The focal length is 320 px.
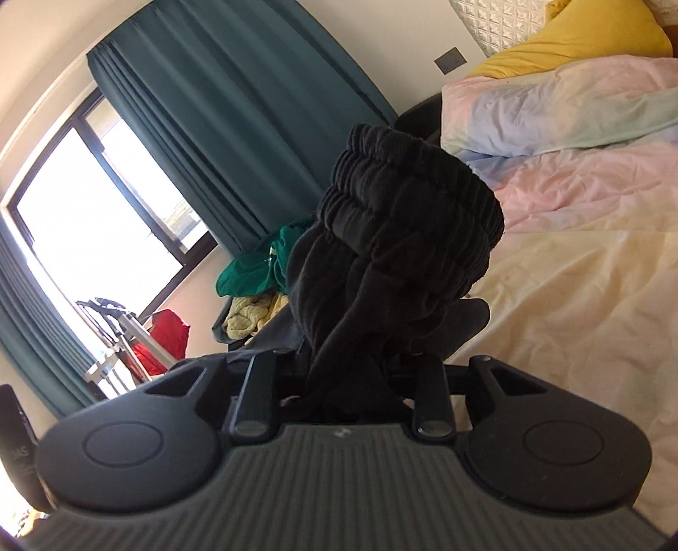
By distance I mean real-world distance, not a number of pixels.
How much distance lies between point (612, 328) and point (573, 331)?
0.041 metres

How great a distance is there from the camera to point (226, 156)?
5.256ft

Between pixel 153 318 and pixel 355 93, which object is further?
pixel 355 93

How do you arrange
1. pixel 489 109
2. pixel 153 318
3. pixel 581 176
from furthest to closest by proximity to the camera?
1. pixel 153 318
2. pixel 489 109
3. pixel 581 176

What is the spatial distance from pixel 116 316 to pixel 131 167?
1103mm

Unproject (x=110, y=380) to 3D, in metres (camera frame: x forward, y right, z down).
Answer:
(1.010, -1.008, 0.490)

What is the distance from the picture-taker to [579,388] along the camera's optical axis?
0.190 metres

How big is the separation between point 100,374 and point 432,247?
1.441 meters

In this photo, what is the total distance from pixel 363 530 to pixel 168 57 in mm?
2159

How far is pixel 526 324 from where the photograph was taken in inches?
11.05

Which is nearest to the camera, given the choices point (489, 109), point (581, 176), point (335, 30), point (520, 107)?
point (581, 176)

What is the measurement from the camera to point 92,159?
1.551 metres

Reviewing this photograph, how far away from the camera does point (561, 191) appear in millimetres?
376

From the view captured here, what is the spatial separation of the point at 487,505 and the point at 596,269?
12.61 inches

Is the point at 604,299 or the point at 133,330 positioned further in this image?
the point at 133,330

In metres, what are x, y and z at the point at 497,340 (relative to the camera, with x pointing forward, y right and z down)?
(0.294, 0.156, 0.077)

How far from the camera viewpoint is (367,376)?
94mm

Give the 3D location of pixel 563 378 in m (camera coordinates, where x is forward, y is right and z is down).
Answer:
(0.208, 0.184, 0.095)

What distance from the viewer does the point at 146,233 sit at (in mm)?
1757

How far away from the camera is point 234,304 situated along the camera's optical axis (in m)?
1.534

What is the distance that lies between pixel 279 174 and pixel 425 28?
1.100 meters

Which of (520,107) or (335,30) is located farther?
(335,30)

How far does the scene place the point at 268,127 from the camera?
161.7 centimetres
